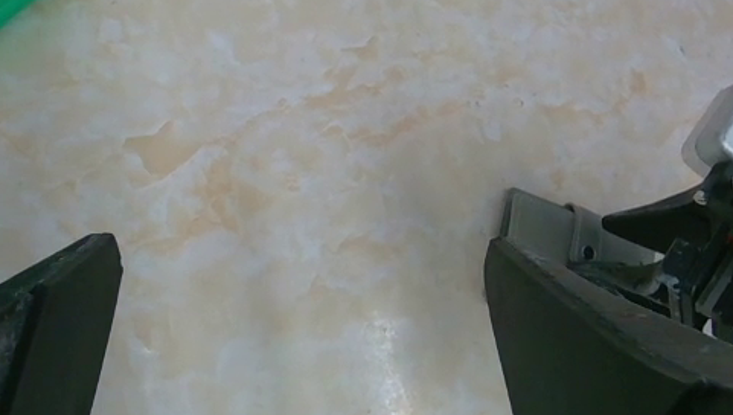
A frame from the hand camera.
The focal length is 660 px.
How far away does the surface at (x=188, y=325) sit from the point where this was shot in cm? A rough figure will do. Leave out the unit.
35
What's the camera depth reading for the surface at (x=675, y=400) in cm? A rough figure will do. Leave out the unit.
8
Can you tell how far the surface at (x=16, y=45) is from the camera in cm? A rough figure will do. Leave out the unit.
35
